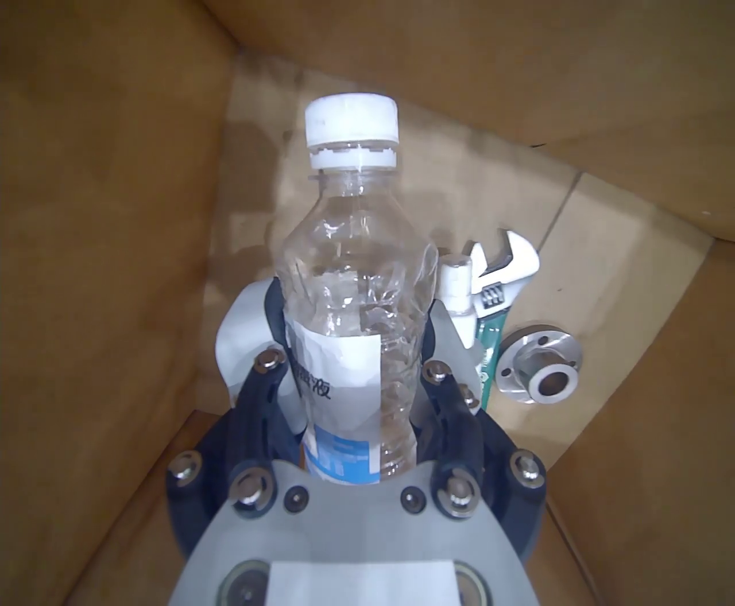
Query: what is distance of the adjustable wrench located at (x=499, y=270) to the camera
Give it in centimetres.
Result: 15.8 centimetres.
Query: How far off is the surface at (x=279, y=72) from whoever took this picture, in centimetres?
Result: Its depth is about 12.6 centimetres.
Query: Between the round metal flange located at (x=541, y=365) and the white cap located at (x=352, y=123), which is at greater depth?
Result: the round metal flange
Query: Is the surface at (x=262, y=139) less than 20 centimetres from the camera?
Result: Yes.
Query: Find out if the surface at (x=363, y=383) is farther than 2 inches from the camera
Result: Yes.
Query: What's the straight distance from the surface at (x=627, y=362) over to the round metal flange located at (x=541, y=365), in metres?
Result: About 0.084 metres apart.
